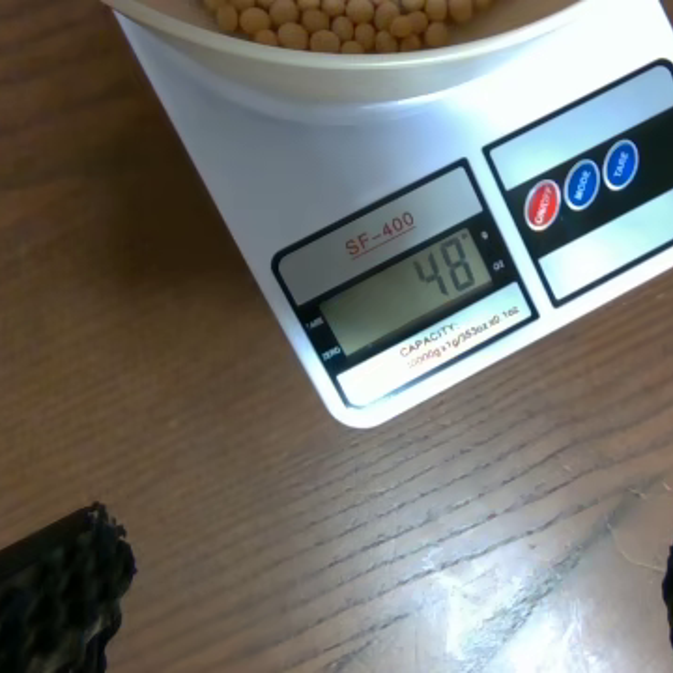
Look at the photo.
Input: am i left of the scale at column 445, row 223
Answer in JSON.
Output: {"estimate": true}
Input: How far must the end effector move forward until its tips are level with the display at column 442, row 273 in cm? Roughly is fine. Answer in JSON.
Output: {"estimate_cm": 11}
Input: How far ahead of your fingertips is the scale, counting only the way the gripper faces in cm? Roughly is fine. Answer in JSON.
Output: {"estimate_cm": 11}
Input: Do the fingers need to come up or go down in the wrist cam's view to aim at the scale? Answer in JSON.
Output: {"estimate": "up"}
